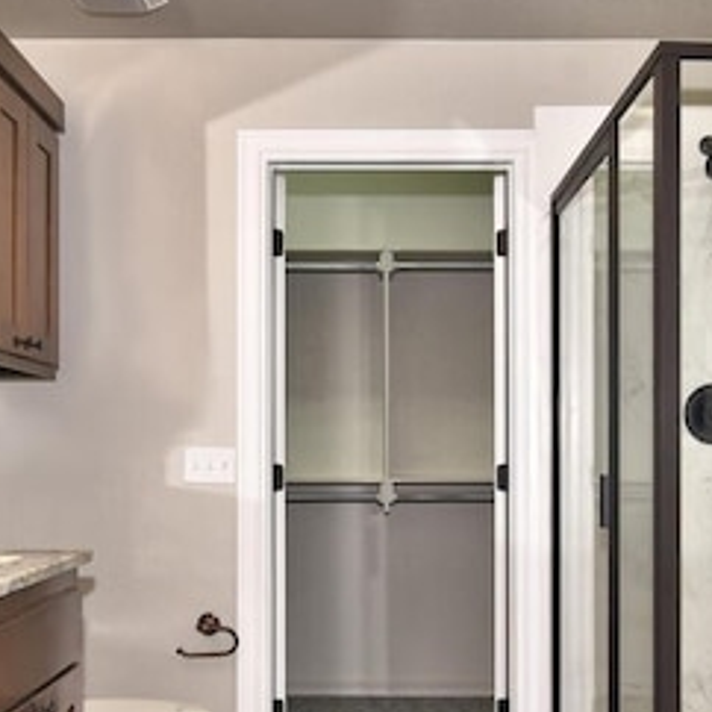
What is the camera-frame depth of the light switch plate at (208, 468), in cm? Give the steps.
Edge pixels: (180, 466), (235, 466)
True span across the line of sight ~ 17.4 cm
Apparent span = 235 - 180 = 55 px
Focal length ~ 930 px
Depth = focal length * true span / apparent span = 930 * 17.4 / 55 = 294.2 cm
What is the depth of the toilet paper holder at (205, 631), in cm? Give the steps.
Edge pixels: (174, 649), (238, 649)
True span across the line of sight ~ 19.9 cm
Apparent span = 238 - 174 = 64 px
Depth = focal length * true span / apparent span = 930 * 19.9 / 64 = 289.2 cm
